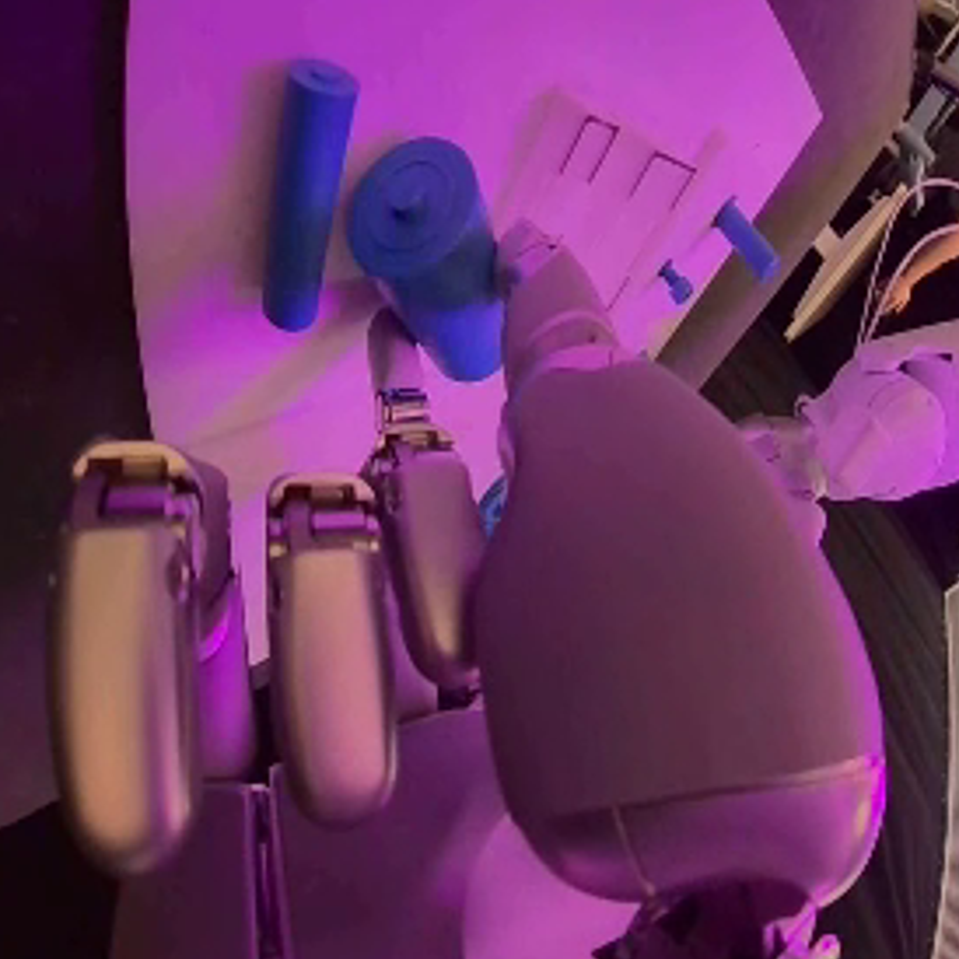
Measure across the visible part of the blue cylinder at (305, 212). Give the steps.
Actual size ≈ 5.1 cm
Opposite edges: (291, 331), (324, 60)
Size in pixels = sqrt((324 - 291)^2 + (331 - 60)^2) = 273 px
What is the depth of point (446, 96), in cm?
10.8
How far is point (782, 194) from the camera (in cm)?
34.6
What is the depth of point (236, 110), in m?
0.08
